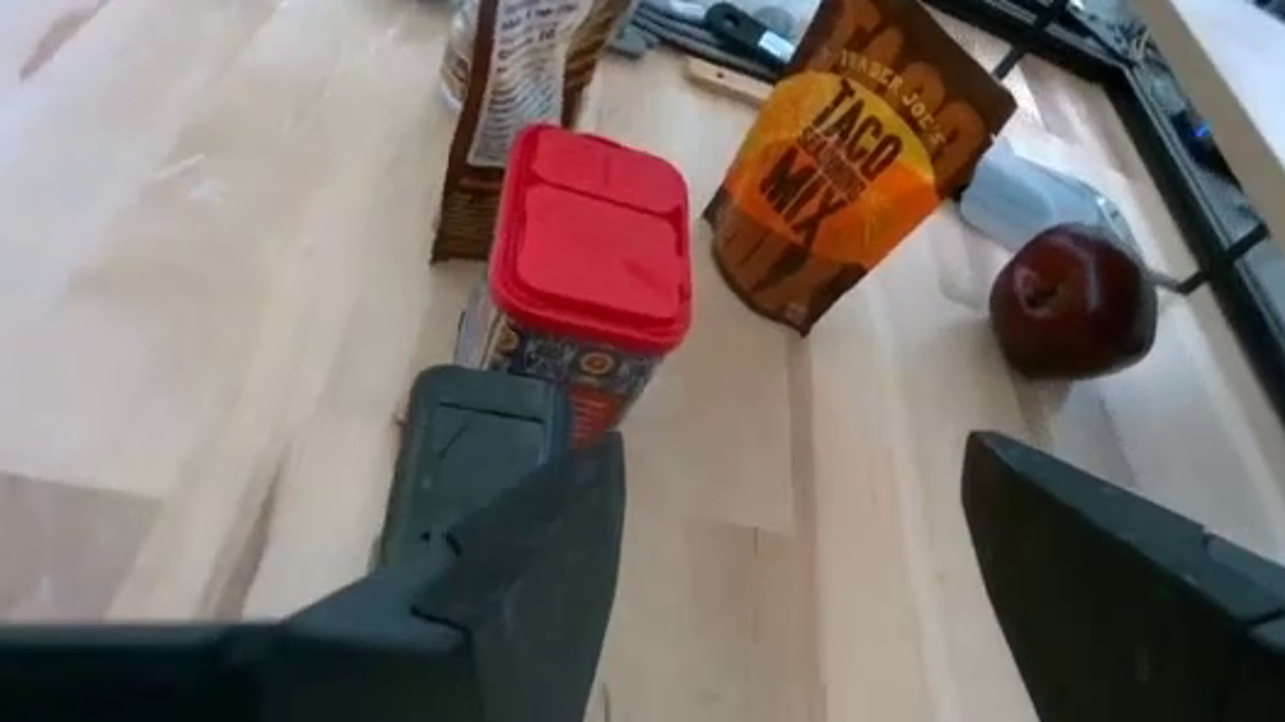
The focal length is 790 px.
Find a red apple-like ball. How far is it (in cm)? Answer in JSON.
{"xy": [1071, 301], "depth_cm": 33.5}
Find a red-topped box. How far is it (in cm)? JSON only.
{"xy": [579, 313], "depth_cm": 17.8}
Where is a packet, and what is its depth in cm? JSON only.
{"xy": [886, 110], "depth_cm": 26.7}
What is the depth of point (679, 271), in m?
0.19
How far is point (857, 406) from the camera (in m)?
0.31
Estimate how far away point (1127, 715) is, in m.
0.07
